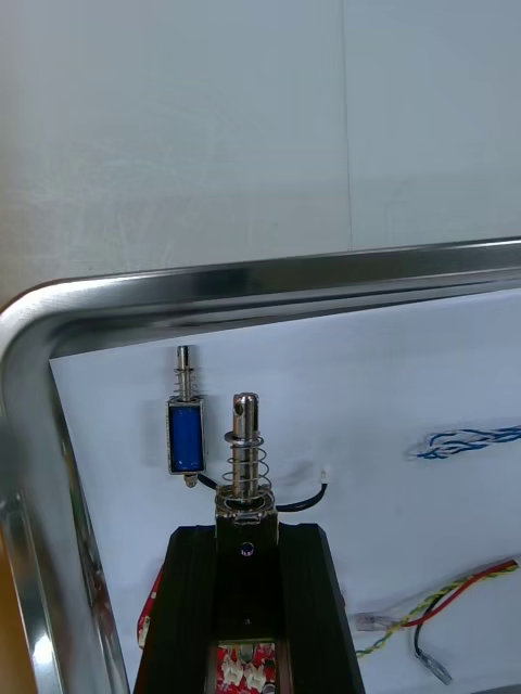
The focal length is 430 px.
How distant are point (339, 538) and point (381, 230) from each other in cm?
14.3

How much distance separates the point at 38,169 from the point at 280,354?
12.3cm

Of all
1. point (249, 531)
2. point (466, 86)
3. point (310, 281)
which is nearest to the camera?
point (249, 531)

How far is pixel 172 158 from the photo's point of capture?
17.0 cm

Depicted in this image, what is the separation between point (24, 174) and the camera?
16.7 centimetres

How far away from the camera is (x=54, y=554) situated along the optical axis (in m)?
0.172

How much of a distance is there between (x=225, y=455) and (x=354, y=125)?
0.494ft

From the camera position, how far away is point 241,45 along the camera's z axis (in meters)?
0.165

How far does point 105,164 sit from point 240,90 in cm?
6.1

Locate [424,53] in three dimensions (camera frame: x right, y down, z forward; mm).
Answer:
(71, -115, 171)

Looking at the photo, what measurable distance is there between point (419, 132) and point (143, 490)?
0.635ft

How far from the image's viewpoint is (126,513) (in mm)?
190

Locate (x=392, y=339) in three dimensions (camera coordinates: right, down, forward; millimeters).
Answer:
(62, 2, 187)

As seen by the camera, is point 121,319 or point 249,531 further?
point 121,319

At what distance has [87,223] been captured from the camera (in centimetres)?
17.1

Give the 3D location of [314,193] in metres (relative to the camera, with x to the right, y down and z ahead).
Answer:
(0.027, -0.059, 0.176)

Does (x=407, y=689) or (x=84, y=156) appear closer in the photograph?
(x=84, y=156)

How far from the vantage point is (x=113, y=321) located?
6.69 inches

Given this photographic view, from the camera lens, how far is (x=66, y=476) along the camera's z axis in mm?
179

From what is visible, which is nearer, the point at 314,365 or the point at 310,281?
the point at 310,281

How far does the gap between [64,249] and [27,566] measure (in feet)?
0.407

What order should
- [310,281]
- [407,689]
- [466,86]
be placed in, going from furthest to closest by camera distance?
[407,689] → [466,86] → [310,281]

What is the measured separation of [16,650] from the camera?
20.1 cm
